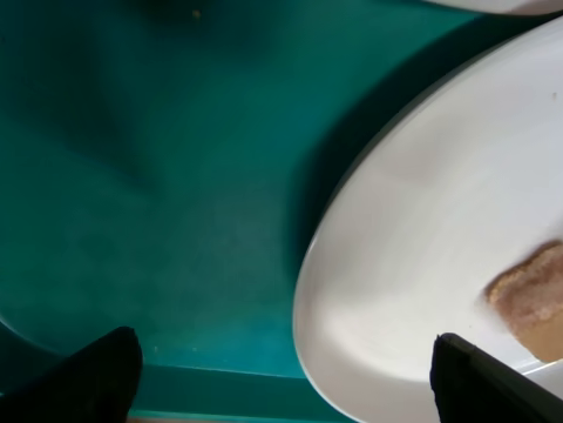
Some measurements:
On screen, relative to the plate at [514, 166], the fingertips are lower.
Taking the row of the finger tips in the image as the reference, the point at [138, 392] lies below it.
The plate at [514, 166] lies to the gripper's right.
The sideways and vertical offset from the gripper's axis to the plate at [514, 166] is 2.9 in to the right and 1.2 in up.
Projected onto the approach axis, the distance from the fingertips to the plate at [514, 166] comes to 1.9 in.
